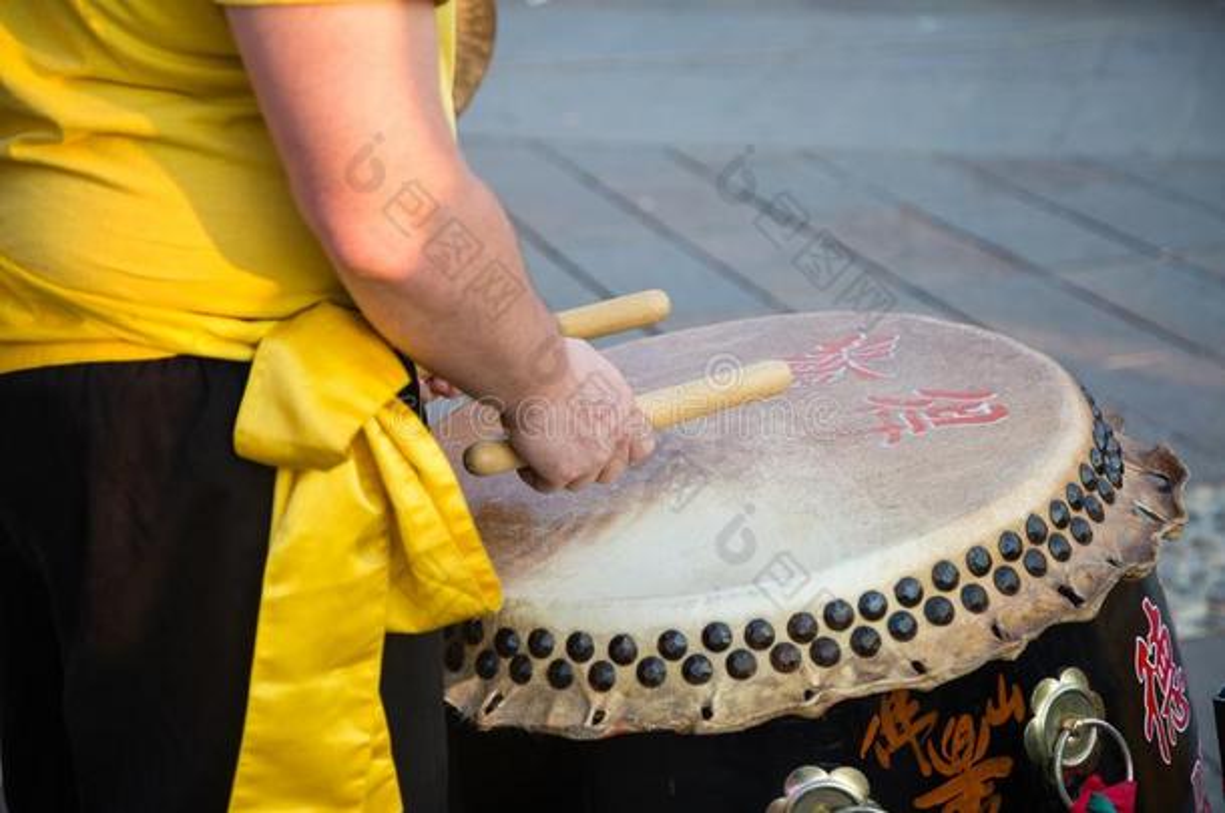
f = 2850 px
[request] For this image, determine the depth of the drumhead. Report lengths in feet. Use a full sentence.
[reply] Along the camera's viewing axis, the drumhead is 8.4 feet out.
[request] Straight-line distance, the drumhead seen at 806,530 to the wooden drumstick seen at 661,410 in feet? Use a full sentence.
[reply] The segment joining the drumhead seen at 806,530 and the wooden drumstick seen at 661,410 has a length of 0.6 feet.
[request] how far away is the wooden drumstick seen at 661,410 from the camera in this shot
Report lengths in feet. Use a full sentence.
[reply] Along the camera's viewing axis, the wooden drumstick seen at 661,410 is 8.4 feet out.
[request] Length of the straight line joining the surface at 69,464 and the surface at 264,484 in feet? Use a full sentence.
[reply] The vector from the surface at 69,464 to the surface at 264,484 has a length of 0.6 feet.
[request] need distance the surface at 125,318 to the surface at 43,366
Report lengths in feet. Use a full sentence.
[reply] The estimated distance from the surface at 43,366 to the surface at 125,318 is 0.3 feet.
[request] Depth of the surface at 43,366 from the viewer in feet? Use a full sentence.
[reply] The camera's distance to the surface at 43,366 comes out to 7.7 feet.
